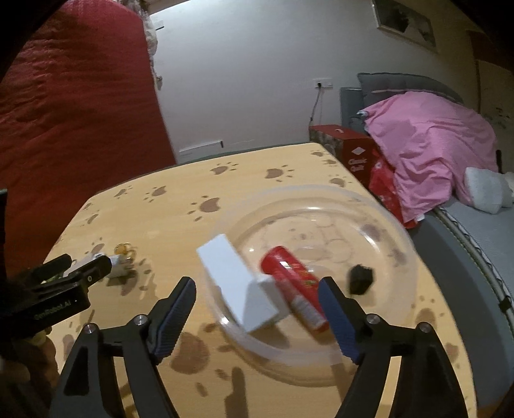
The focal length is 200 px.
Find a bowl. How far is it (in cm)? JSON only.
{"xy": [321, 206], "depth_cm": 28.1}
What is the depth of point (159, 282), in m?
0.219
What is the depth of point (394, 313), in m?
0.147
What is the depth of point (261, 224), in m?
0.273
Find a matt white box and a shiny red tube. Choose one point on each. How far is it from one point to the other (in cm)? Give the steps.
Matt white box: at (238, 283), depth ≈ 15.4 cm
Shiny red tube: at (296, 283), depth ≈ 16.5 cm
Gap in the image plane ≈ 4.9 cm
Depth gap = 16.5 - 15.4 = 1.1 cm
Total distance = √(gap in the image plane² + depth gap²) = √(4.9² + 1.1²) = 5.0 cm
